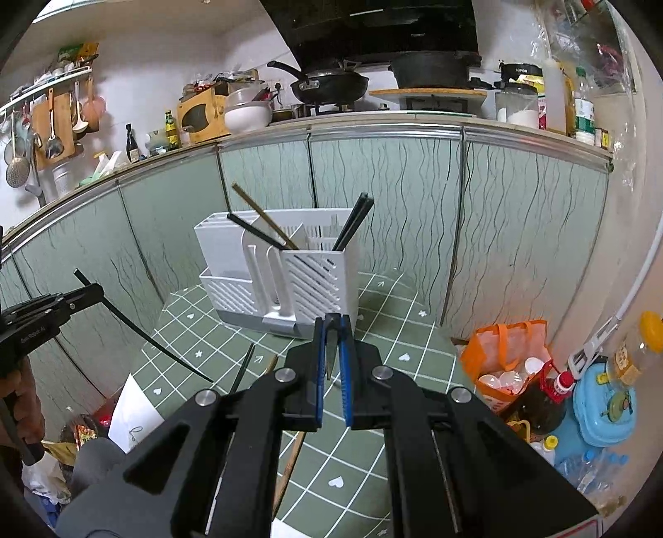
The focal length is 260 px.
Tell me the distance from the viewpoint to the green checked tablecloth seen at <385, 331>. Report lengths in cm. 38.9
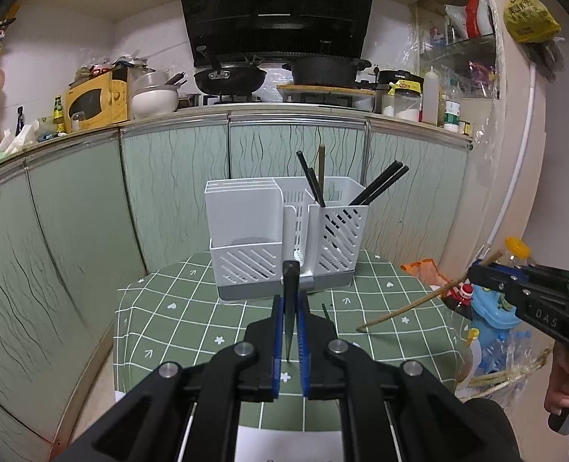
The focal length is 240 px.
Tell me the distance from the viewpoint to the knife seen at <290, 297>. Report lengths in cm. 10.8
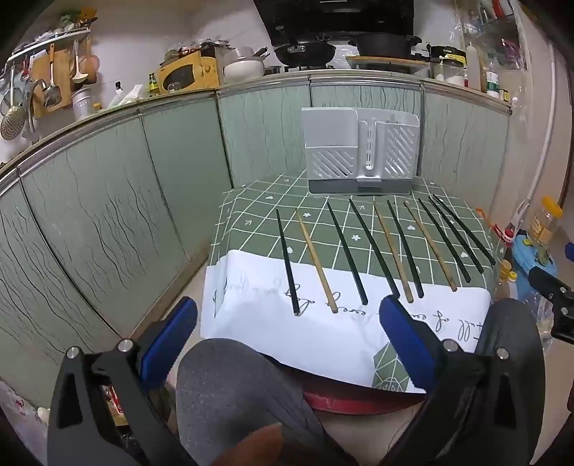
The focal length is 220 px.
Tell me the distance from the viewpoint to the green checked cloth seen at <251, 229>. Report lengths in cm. 38.4
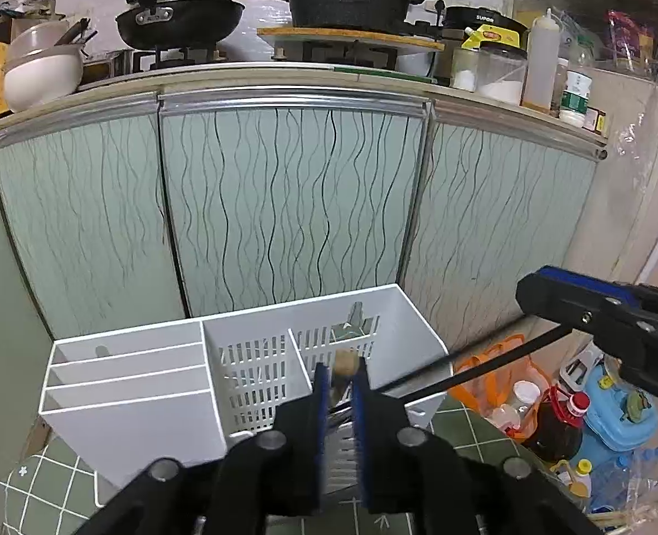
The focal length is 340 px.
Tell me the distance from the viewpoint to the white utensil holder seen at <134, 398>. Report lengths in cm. 14.5
